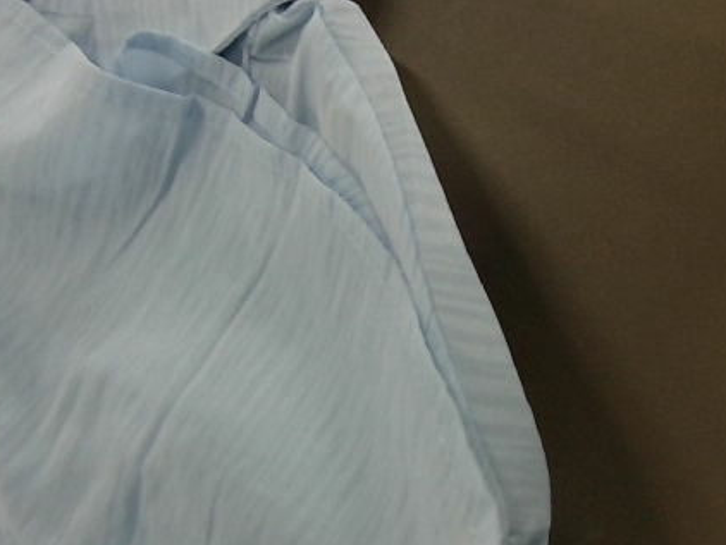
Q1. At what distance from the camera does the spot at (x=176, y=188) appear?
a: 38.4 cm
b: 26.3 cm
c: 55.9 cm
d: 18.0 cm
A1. b

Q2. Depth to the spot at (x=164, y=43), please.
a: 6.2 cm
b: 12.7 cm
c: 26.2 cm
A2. c

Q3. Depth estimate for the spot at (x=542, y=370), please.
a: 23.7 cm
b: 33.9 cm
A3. a

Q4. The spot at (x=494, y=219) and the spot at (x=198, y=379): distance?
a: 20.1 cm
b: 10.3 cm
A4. b

